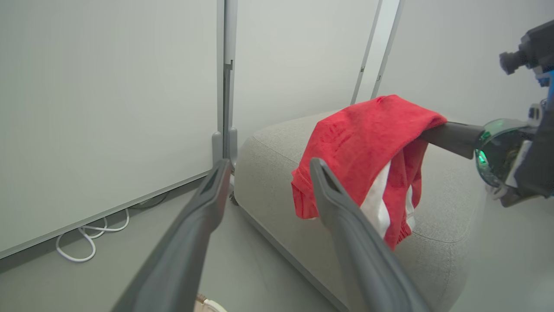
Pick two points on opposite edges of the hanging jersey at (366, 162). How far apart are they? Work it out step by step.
Real span ≈ 12.1 cm
Opposite edges: (307, 142), (421, 181)
Apparent span = √((421 - 307)² + (181 - 142)²) = 120 px
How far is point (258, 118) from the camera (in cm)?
95.8
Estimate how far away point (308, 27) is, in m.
0.937
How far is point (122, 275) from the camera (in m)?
0.534
